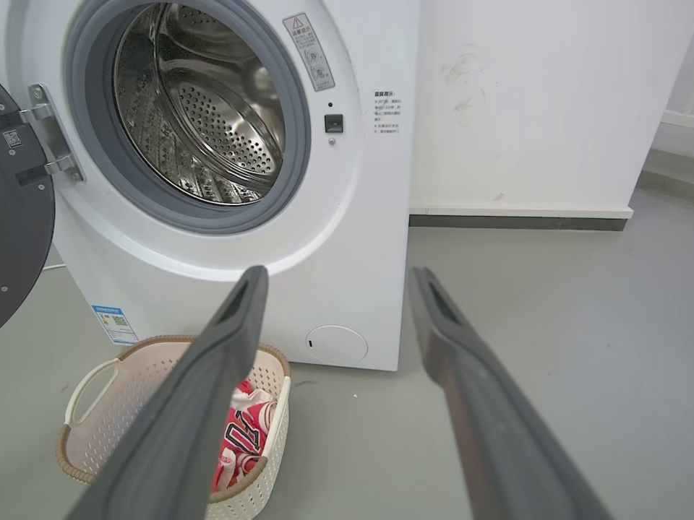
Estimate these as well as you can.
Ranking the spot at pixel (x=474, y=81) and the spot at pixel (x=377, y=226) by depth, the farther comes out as the spot at pixel (x=474, y=81).
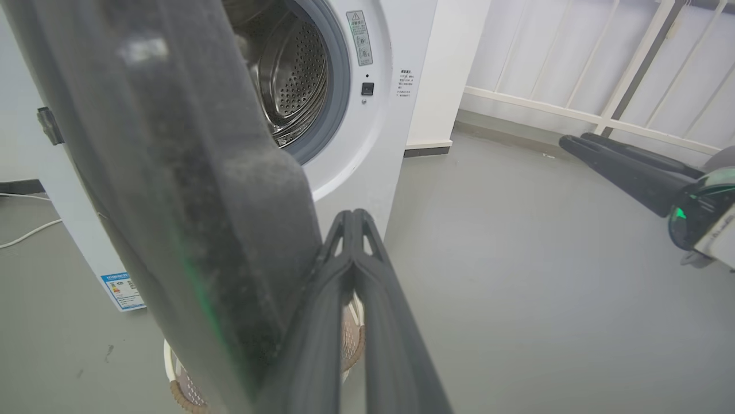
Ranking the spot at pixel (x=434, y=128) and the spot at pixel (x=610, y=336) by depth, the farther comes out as the spot at pixel (x=434, y=128).
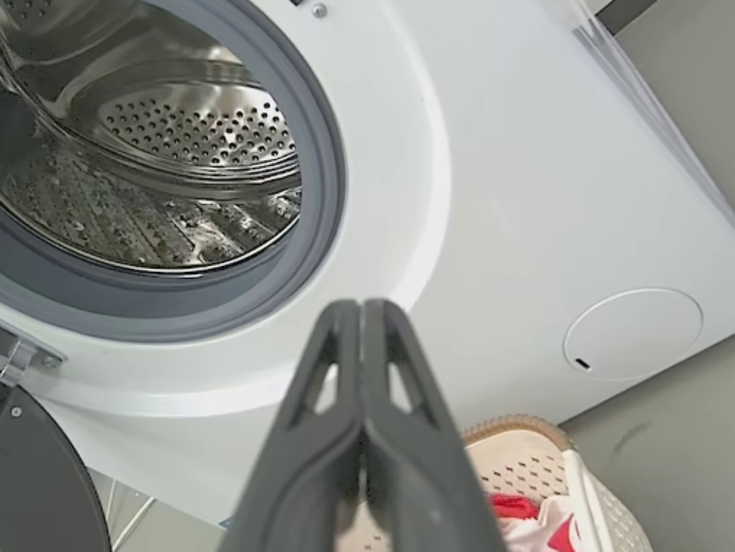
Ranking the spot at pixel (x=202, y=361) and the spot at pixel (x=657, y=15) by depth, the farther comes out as the spot at pixel (x=657, y=15).
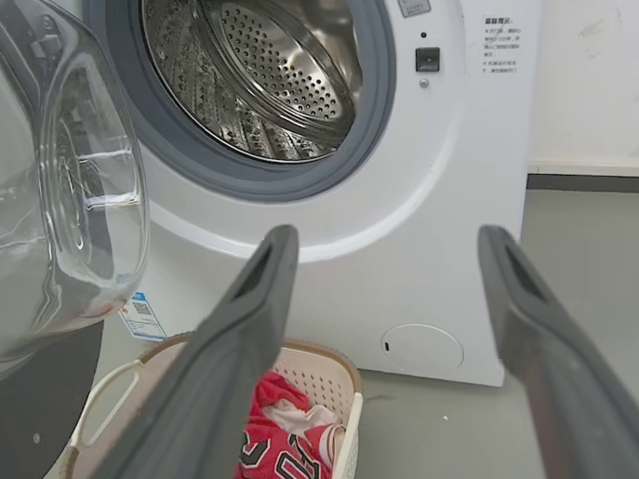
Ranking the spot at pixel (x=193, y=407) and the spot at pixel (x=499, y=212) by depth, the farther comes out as the spot at pixel (x=499, y=212).
